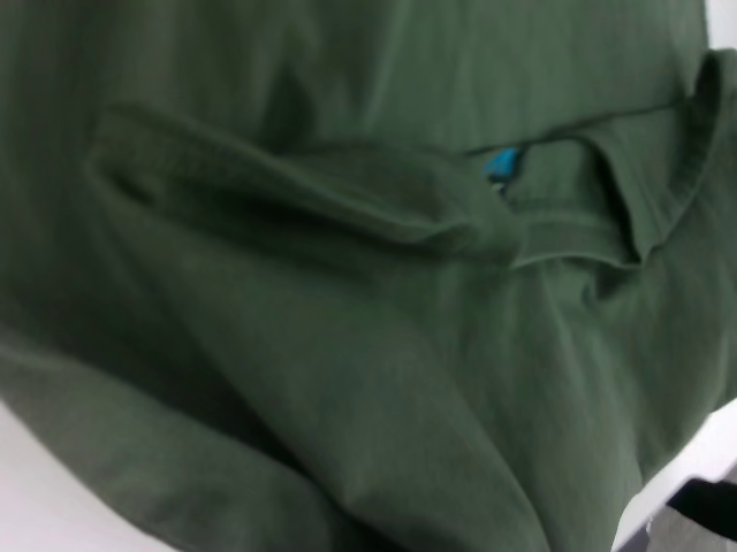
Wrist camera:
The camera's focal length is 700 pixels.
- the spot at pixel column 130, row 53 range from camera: 0.19 m
